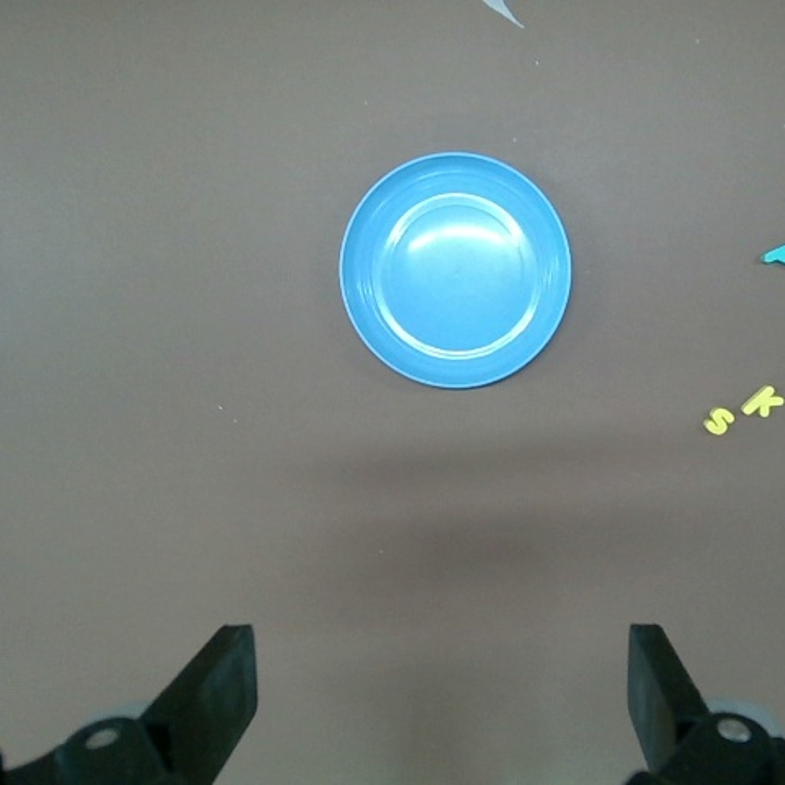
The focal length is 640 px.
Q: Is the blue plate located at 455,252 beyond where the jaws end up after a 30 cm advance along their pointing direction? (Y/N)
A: Y
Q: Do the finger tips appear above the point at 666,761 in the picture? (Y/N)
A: Y
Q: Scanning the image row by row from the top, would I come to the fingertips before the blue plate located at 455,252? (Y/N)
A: N
